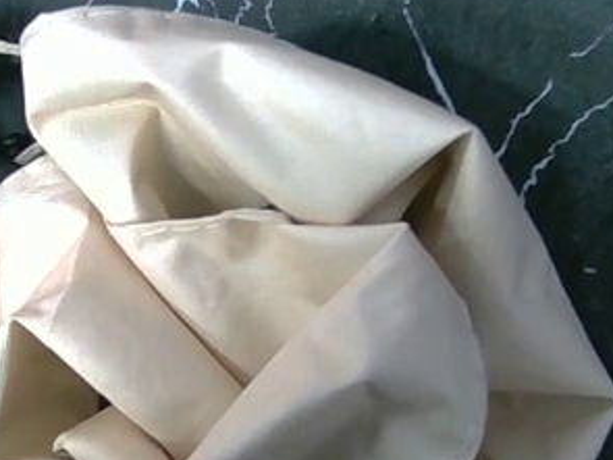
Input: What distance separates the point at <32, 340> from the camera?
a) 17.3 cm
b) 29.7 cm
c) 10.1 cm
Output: c
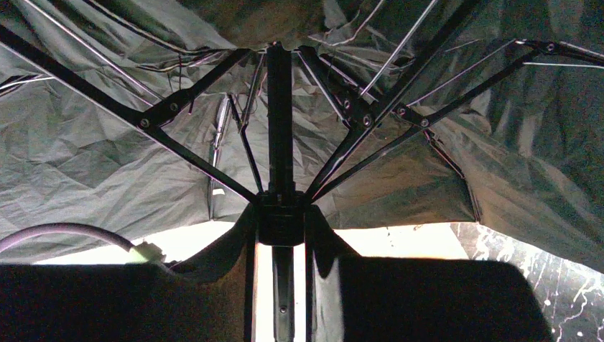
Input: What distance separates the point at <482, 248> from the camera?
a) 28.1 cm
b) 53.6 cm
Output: b
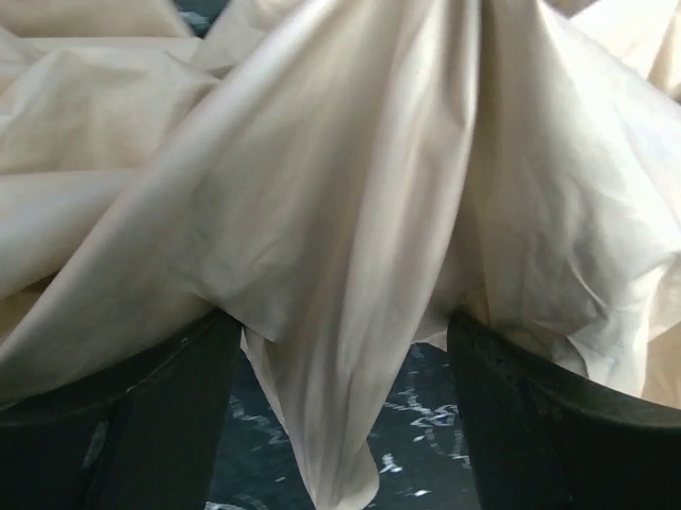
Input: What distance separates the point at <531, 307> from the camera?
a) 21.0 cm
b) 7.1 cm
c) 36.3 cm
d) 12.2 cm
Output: d
